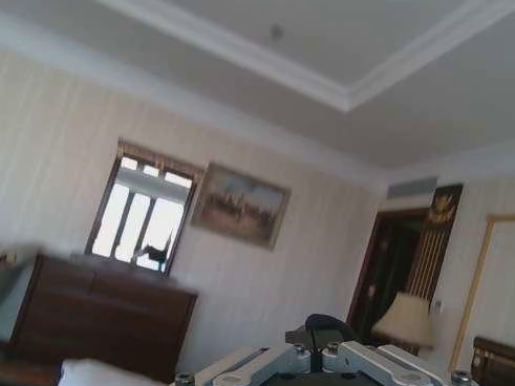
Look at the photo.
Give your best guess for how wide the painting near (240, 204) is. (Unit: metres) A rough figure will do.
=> 0.77m
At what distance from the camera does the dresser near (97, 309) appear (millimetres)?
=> 2952mm
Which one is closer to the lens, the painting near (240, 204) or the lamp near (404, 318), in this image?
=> the lamp
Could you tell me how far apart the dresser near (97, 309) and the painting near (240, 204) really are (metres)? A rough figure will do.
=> 1.48m
